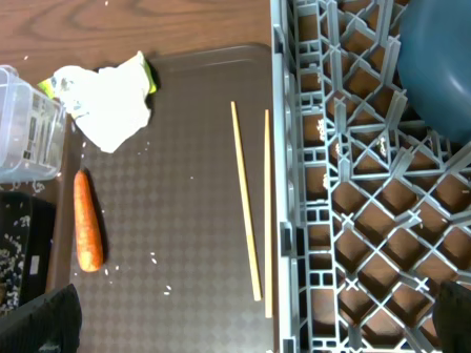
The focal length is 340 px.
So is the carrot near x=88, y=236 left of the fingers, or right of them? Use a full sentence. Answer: The carrot near x=88, y=236 is positioned to the gripper's left.
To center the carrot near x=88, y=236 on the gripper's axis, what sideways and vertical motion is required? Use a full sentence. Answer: To line the gripper up with the carrot near x=88, y=236 in its own frame, it should move 0.216 m left and 0.159 m down.
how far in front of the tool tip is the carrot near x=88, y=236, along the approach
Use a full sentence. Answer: The carrot near x=88, y=236 lies ahead of the gripper tips, along the gripper axis, by 0.284 m.
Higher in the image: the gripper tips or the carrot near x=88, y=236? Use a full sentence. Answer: The carrot near x=88, y=236 is higher in the image.
